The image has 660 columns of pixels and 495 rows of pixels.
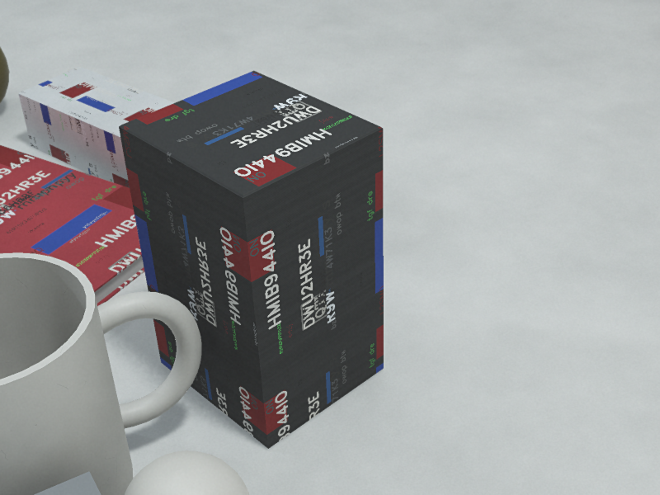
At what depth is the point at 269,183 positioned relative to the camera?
33.1 cm

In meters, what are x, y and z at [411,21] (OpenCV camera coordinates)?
(0.064, -0.179, 0.762)

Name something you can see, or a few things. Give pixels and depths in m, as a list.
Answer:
- mug [74,383]: 0.323 m

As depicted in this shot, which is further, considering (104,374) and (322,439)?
(322,439)

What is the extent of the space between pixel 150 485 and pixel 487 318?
0.196 meters

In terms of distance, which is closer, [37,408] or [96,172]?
[37,408]

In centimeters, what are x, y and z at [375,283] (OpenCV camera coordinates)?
(1.9, 1.5, 39.9)

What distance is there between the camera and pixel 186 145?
13.93 inches

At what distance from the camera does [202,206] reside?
1.140ft

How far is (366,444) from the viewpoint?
39.4 cm

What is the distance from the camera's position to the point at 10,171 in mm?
567

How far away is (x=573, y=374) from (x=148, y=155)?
20.7 centimetres

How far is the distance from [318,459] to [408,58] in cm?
39.2

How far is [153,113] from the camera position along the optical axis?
0.376m

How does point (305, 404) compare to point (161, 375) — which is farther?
point (161, 375)

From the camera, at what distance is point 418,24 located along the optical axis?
0.757 metres

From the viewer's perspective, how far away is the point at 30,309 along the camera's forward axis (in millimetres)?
374

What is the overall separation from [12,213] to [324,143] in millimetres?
248
